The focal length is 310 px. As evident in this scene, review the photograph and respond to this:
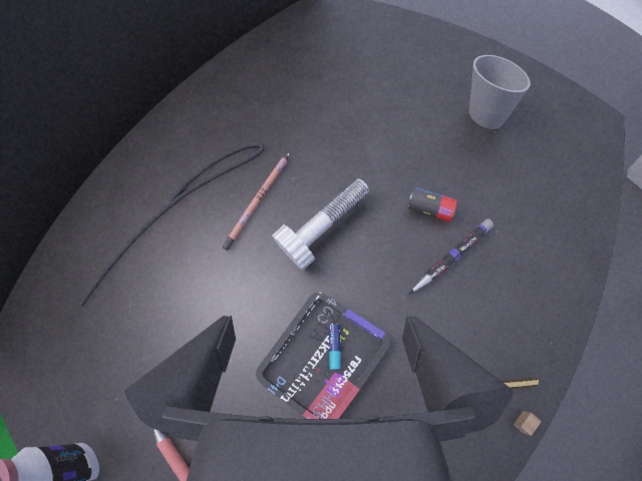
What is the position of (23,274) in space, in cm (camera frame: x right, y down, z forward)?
(-55.8, 6.3, 39.5)

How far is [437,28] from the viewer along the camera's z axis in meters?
0.496

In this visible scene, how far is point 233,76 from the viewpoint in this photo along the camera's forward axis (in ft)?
1.621

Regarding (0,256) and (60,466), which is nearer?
(60,466)

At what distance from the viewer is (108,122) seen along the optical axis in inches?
17.13

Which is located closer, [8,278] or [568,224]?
[568,224]

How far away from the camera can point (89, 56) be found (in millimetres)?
334

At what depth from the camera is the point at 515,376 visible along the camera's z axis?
258 mm

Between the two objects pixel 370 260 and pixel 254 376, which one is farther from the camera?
pixel 370 260

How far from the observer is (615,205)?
0.308 meters

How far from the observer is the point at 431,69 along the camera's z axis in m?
0.442

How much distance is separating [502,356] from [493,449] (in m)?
0.099

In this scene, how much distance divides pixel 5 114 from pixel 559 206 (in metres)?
0.785

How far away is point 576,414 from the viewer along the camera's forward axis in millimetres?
731

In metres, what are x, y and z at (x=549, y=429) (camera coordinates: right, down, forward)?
(0.789, 0.654, 0.736)

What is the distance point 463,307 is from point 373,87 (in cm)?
34.0

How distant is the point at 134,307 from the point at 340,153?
12.97 inches
